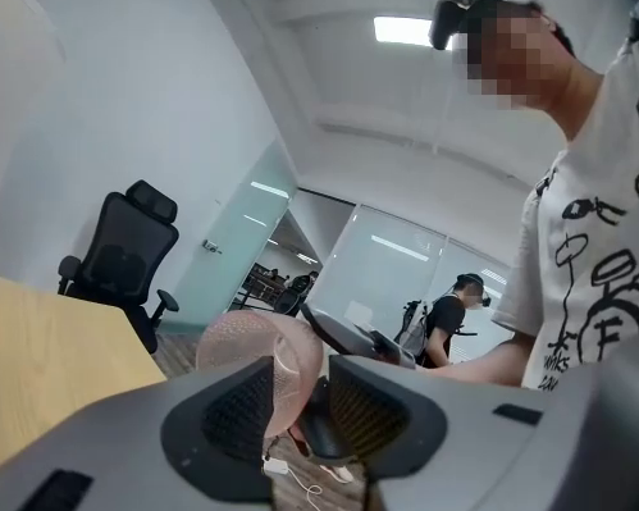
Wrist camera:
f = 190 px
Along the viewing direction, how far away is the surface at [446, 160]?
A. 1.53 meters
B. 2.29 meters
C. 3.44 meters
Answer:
B
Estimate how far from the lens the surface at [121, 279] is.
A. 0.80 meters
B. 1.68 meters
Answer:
A
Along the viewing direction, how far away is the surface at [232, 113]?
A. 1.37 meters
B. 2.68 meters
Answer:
A
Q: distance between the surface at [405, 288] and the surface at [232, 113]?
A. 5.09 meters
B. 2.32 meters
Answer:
B
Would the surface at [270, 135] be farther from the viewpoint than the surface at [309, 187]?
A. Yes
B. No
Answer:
B
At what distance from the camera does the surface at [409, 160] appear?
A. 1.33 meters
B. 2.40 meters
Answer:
B
